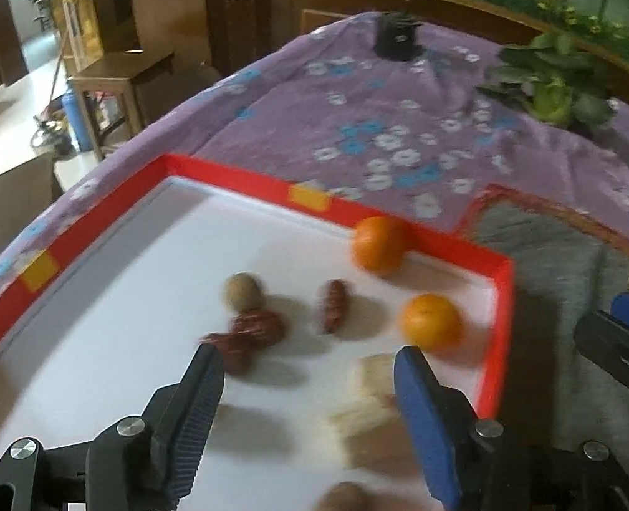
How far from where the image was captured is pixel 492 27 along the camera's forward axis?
1021mm

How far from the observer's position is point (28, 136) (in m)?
1.73

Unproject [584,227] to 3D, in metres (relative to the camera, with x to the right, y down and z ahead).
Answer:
(0.230, -0.025, 0.268)

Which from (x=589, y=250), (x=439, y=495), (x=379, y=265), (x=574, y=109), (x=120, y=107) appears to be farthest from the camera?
(x=120, y=107)

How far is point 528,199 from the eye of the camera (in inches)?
11.25

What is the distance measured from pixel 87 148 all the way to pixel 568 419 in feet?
6.39

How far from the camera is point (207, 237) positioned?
0.816 feet

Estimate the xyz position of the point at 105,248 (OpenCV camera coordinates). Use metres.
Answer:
(-0.143, -0.005, 0.236)

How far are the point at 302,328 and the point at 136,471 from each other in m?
0.14

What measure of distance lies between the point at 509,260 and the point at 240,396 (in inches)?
6.62

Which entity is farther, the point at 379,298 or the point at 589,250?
the point at 589,250

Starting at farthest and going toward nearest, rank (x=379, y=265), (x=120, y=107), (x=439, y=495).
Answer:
(x=120, y=107) → (x=379, y=265) → (x=439, y=495)

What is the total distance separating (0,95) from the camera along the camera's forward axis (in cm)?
222.6

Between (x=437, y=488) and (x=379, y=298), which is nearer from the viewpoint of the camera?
(x=437, y=488)

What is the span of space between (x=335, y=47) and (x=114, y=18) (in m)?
1.81

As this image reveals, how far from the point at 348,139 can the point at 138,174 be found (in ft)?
0.61

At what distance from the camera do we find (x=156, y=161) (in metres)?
0.27

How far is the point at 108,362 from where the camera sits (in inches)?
7.09

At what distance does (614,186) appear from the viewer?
32.3 cm

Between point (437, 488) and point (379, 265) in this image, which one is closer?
point (437, 488)

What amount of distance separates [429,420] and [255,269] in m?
0.16

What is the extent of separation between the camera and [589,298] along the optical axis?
0.22 meters

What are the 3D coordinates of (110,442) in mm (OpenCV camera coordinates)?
(-43, 40, 66)
